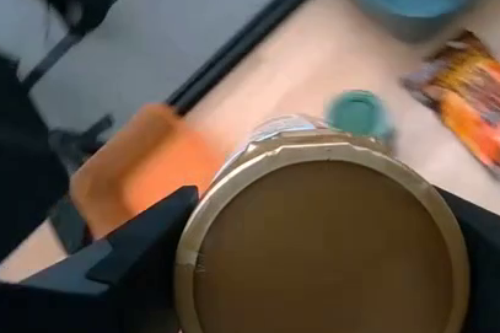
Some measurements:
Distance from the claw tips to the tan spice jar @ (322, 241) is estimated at 3 centimeters.
